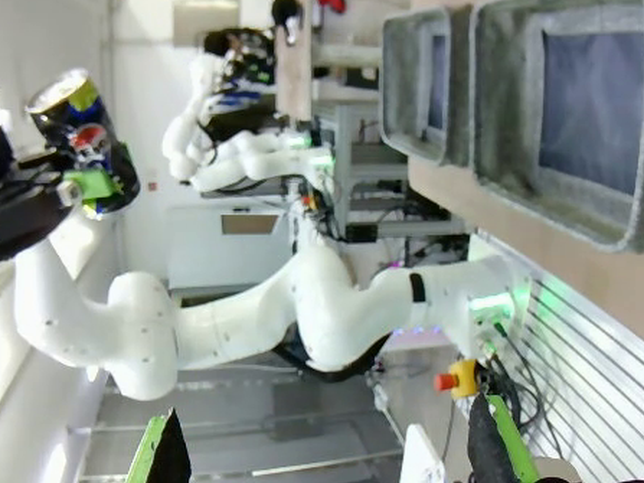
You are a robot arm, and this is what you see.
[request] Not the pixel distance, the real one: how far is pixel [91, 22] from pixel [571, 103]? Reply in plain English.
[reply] My estimate is 5.38 m.
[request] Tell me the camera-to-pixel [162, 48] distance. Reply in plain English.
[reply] Close to 5.42 m.
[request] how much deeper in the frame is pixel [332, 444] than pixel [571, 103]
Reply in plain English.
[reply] Around 3.49 m deeper.
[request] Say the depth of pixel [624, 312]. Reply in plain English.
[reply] The camera is 0.45 m from pixel [624, 312].
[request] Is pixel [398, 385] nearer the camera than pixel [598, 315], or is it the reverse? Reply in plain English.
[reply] Pixel [598, 315] is closer.
